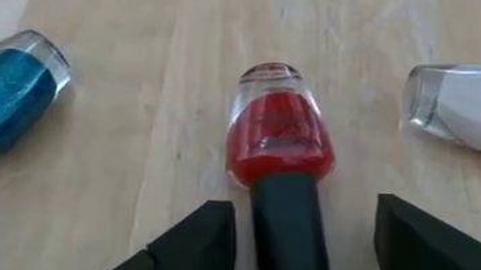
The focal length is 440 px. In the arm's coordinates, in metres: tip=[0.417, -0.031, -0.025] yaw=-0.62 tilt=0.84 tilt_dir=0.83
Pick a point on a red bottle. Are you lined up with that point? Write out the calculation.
Red bottle: at (281, 142)
Where the gripper would land if it went straight down: (300, 209)
Offset right in the picture ≈ -0.006 m
Offset up in the picture ≈ 0.012 m
Picture right, in the arm's axes = (cos(yaw), sin(yaw)) = (cos(-0.62), sin(-0.62)) = (0.814, -0.581)
Picture up, in the arm's axes = (-sin(yaw), cos(yaw)) = (0.581, 0.814)
Move = offset right × picture right + offset up × picture up = -0.006 × (0.814, -0.581) + 0.012 × (0.581, 0.814) = (0.002, 0.013) m
New position = tip + move = (0.417, -0.031) + (0.002, 0.013) = (0.419, -0.018) m
Length of the move = √(0.002² + 0.013²) = 0.013 m
Lined up (within 0.02 m)? 0.013 < 0.02, so yes
